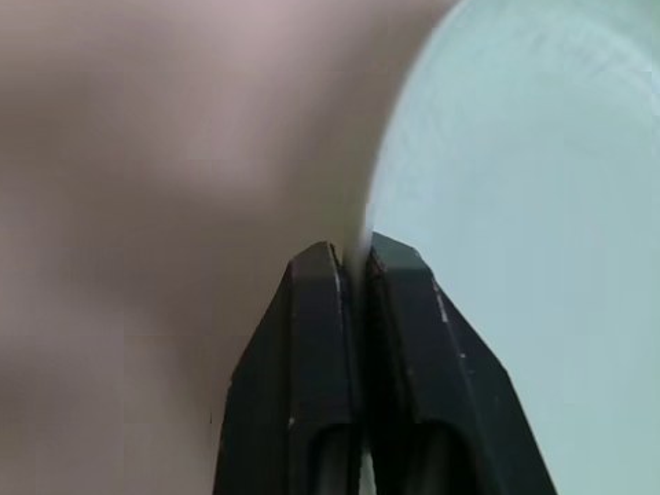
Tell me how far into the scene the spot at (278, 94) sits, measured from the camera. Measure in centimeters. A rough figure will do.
14 cm.
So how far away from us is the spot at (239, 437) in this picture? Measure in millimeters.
61 mm.
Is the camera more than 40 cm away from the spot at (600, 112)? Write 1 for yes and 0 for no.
0
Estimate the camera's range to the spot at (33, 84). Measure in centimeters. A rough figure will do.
11 cm.
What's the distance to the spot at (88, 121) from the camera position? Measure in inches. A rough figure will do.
4 in.
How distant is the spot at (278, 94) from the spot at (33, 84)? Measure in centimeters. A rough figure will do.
6 cm.
